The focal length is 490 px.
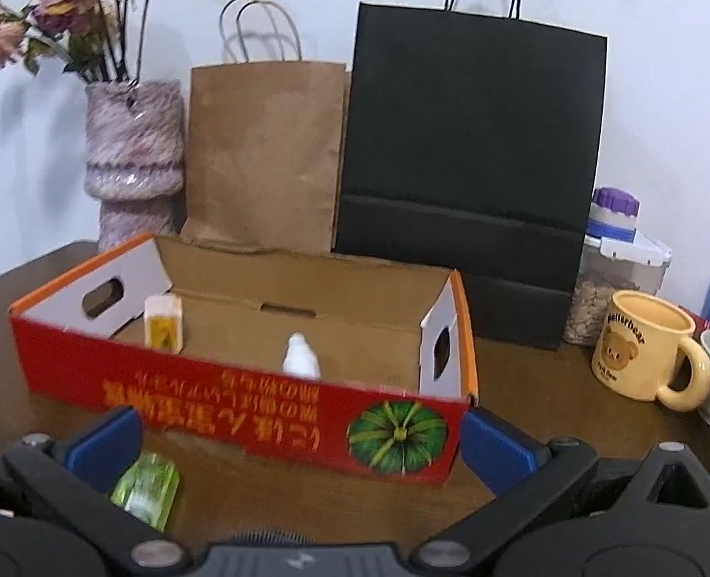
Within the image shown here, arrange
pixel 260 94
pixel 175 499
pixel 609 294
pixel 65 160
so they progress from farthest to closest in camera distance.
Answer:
pixel 65 160 → pixel 260 94 → pixel 609 294 → pixel 175 499

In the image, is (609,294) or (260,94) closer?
(609,294)

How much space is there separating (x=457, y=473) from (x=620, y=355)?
0.219 metres

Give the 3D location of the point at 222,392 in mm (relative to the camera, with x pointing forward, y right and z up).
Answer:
(284, -79, -63)

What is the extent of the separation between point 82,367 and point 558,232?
436mm

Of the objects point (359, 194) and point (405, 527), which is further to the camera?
point (359, 194)

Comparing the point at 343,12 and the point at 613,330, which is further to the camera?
the point at 343,12

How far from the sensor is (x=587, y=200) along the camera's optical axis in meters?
0.438

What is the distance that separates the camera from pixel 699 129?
18.97 inches

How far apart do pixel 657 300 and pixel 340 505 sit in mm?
395

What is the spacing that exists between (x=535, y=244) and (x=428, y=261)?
11.2 cm

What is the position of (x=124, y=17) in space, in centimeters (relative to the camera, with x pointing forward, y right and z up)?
(43.7, -24.7, 30.4)

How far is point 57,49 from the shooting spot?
47.5 cm

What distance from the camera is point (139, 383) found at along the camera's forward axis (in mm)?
292

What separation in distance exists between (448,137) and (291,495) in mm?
350

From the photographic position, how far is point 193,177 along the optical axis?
0.589 meters

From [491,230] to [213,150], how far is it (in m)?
0.339

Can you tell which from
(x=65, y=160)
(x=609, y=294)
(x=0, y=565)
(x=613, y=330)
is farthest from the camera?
(x=65, y=160)

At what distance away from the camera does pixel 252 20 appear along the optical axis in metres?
0.550

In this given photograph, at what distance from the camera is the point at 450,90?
440mm

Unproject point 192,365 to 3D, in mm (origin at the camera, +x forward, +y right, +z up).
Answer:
(278, -96, -46)

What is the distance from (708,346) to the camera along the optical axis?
0.398 meters

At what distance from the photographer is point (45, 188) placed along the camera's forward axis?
703 millimetres
